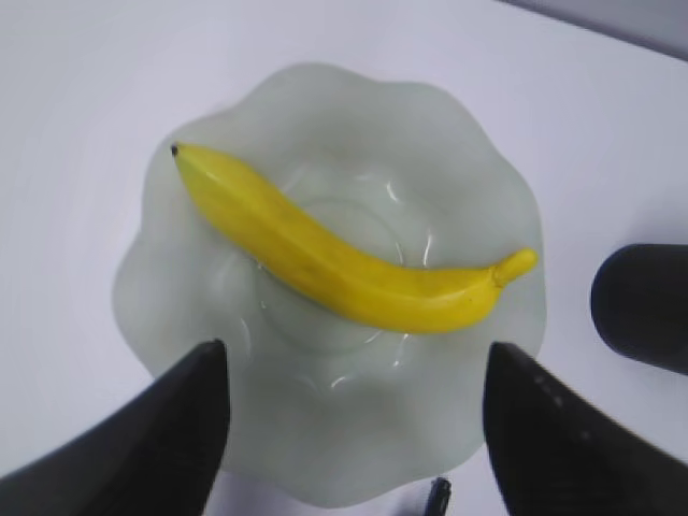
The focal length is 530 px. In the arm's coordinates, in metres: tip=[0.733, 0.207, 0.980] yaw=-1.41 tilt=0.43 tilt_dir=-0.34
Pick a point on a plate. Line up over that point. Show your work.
Plate: pixel (452, 161)
Going straight down, the gripper lands at: (277, 299)
Offset right in the image: about 0.090 m
Offset up in the image: about 0.079 m
Image right, in the arm's axes = (cos(yaw), sin(yaw)) = (cos(-1.41), sin(-1.41)) = (0.160, -0.987)
Image up, in the arm's axes = (-sin(yaw), cos(yaw)) = (0.987, 0.160)
Move = offset right * image right + offset up * image up = 0.090 * (0.160, -0.987) + 0.079 * (0.987, 0.160) = (0.092, -0.076) m
New position = tip + move = (0.733, 0.207) + (0.092, -0.076) = (0.825, 0.131) m
Distance to move = sqrt(0.092^2 + (-0.076)^2) = 0.119 m
Lined up already (within 0.02 m)? 0.119 >= 0.02, so no
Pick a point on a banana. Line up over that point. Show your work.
Banana: pixel (334, 263)
Going straight down, the gripper lands at: (277, 299)
Offset right in the image: about 0.027 m
Offset up in the image: about 0.023 m
Image right, in the arm's axes = (cos(yaw), sin(yaw)) = (cos(-1.41), sin(-1.41)) = (0.160, -0.987)
Image up, in the arm's axes = (-sin(yaw), cos(yaw)) = (0.987, 0.160)
Move = offset right * image right + offset up * image up = 0.027 * (0.160, -0.987) + 0.023 * (0.987, 0.160) = (0.027, -0.023) m
New position = tip + move = (0.733, 0.207) + (0.027, -0.023) = (0.760, 0.184) m
Distance to move = sqrt(0.027^2 + (-0.023)^2) = 0.035 m
Lined up already (within 0.02 m)? 0.035 >= 0.02, so no
